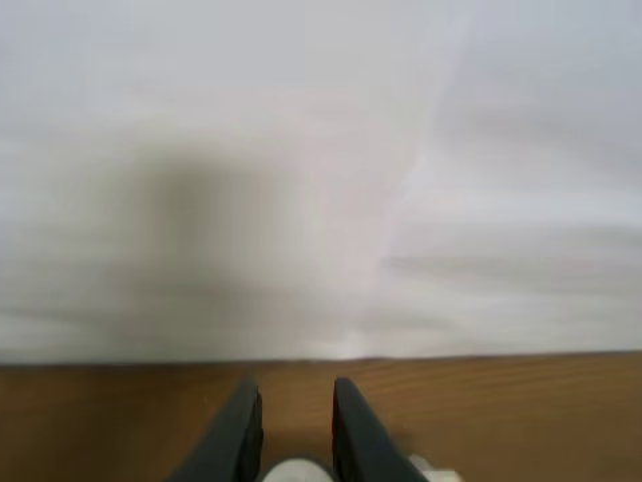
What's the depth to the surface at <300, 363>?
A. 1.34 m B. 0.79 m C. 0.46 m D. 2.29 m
C
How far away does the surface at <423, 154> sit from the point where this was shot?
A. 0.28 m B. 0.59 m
A
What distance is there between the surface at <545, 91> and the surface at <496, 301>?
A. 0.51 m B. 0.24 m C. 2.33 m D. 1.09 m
B
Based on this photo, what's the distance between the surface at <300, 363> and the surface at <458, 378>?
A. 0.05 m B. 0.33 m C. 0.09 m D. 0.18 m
D
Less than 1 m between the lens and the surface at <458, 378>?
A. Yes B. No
A
